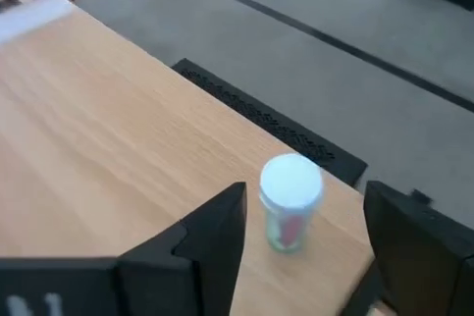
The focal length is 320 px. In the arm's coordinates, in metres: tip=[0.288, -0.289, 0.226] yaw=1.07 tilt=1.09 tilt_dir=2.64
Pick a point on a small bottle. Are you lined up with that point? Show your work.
Small bottle: pixel (289, 201)
Going straight down, the gripper lands at: (294, 273)
Error right in the image ≈ -0.005 m
Error up in the image ≈ 0.010 m
Image right, in the arm's axes = (cos(yaw), sin(yaw)) = (cos(1.07), sin(1.07)) = (0.480, 0.877)
Image up, in the arm's axes = (-sin(yaw), cos(yaw)) = (-0.877, 0.480)
Move = error right × image right + error up × image up = -0.005 × (0.480, 0.877) + 0.010 × (-0.877, 0.480) = (-0.011, 0.000) m
Goal = tip + move = (0.288, -0.289) + (-0.011, 0.000) = (0.277, -0.289) m
Distance to move = √((-0.011)² + 0.000²) = 0.011 m
Lined up (within 0.02 m)? 0.011 < 0.02, so yes
